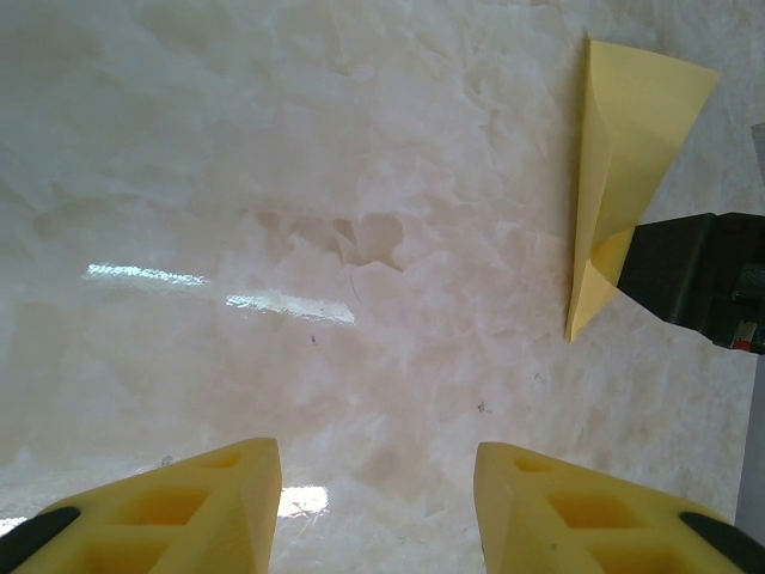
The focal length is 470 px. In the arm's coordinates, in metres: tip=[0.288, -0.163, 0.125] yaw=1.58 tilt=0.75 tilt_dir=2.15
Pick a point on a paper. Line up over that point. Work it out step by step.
Paper: pixel (647, 96)
Going straight down, the gripper lands at: (196, 359)
Error right in the picture ≈ 0.296 m
Error up in the picture ≈ 0.153 m
Picture right, in the arm's axes = (cos(yaw), sin(yaw)) = (cos(1.58), sin(1.58)) = (-0.009, 1.000)
Picture up, in the arm's axes = (-sin(yaw), cos(yaw)) = (-1.000, -0.009)
Move = error right * picture right + error up * picture up = 0.296 * (-0.009, 1.000) + 0.153 * (-1.000, -0.009) = (-0.156, 0.295) m
Goal = tip + move = (0.288, -0.163) + (-0.156, 0.295) = (0.132, 0.132) m
Distance to move = sqrt((-0.156)^2 + 0.295^2) = 0.334 m
Lined up to begin with (within 0.02 m)? 0.334 >= 0.02, so no
